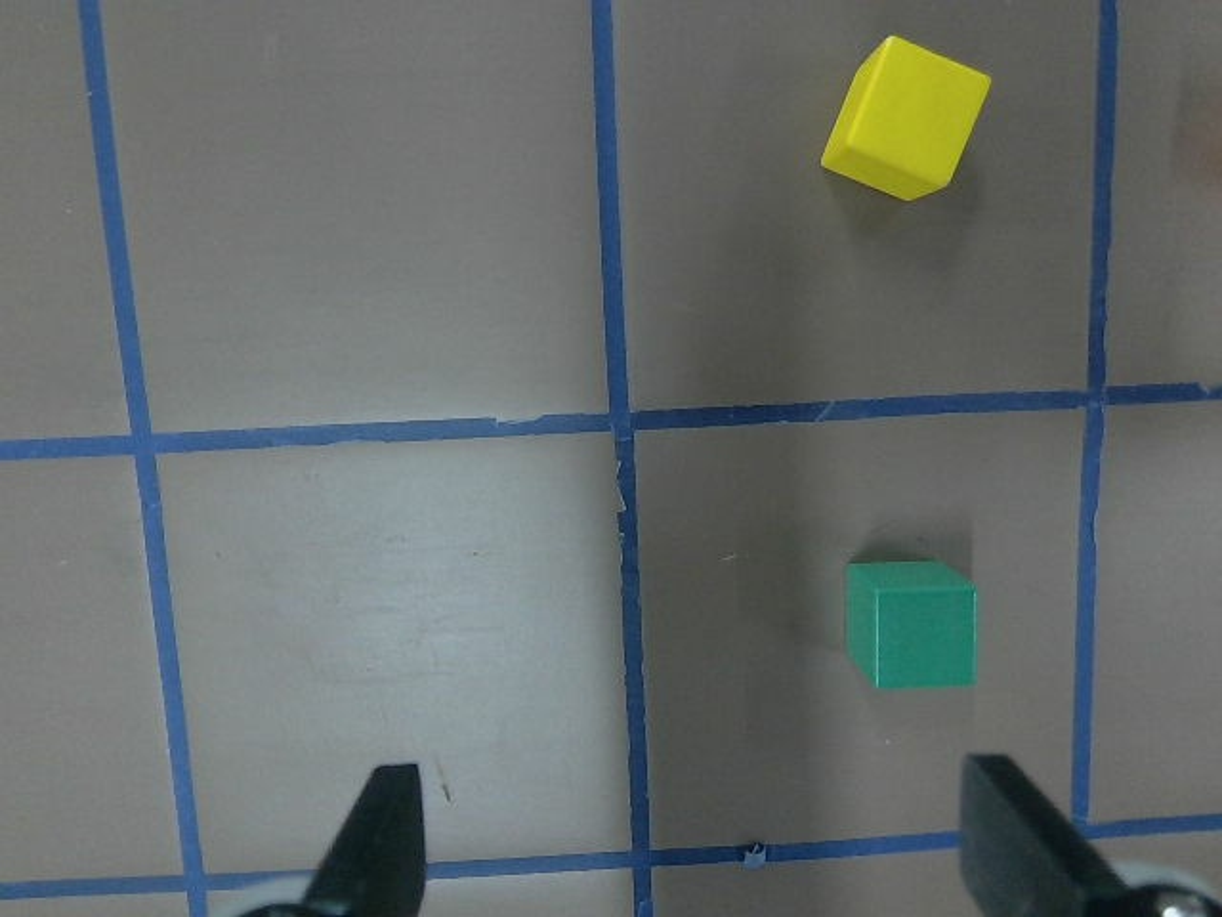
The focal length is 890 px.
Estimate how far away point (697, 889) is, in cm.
48.6
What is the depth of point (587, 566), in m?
0.458
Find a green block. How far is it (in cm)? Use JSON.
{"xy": [909, 610], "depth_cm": 41.3}
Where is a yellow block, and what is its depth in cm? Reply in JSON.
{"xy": [905, 123], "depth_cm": 38.4}
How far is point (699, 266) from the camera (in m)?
0.438
